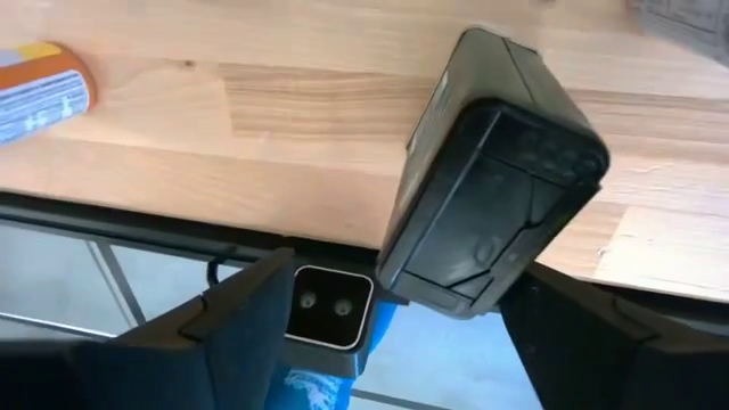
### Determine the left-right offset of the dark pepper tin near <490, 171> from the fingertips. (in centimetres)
That's 1.5 cm right.

